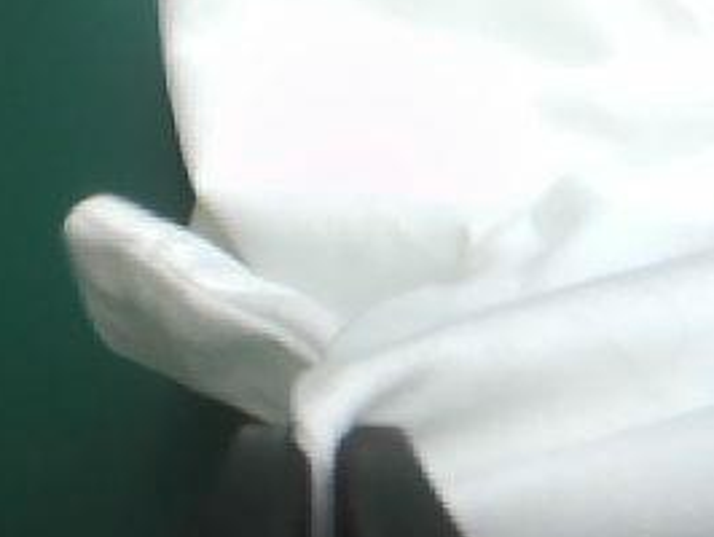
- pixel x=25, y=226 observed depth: 13 in.
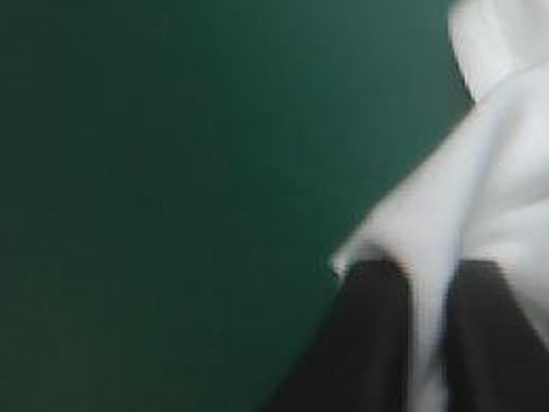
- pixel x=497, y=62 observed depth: 17 in.
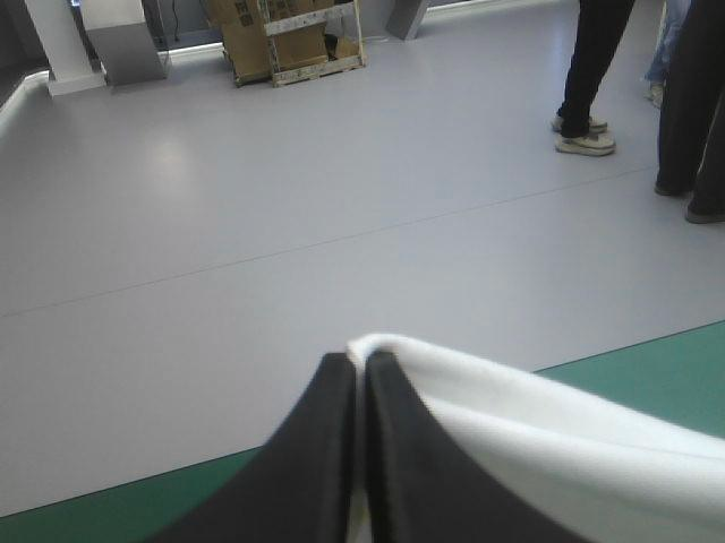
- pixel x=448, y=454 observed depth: 3 in.
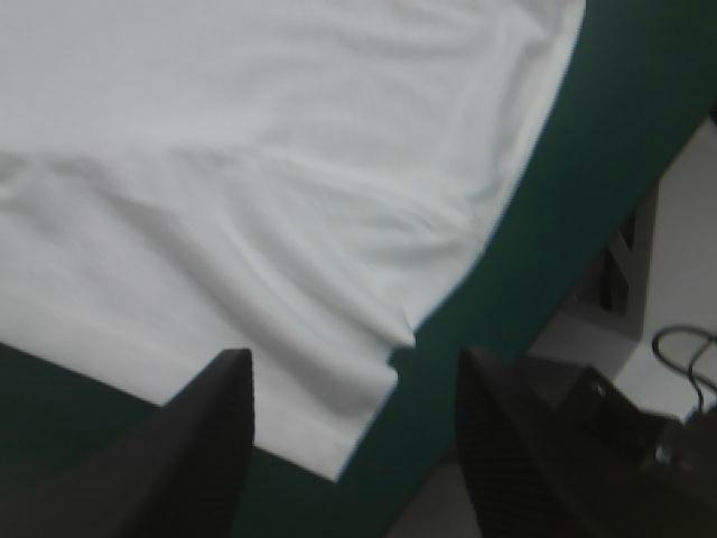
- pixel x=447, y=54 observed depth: 12 in.
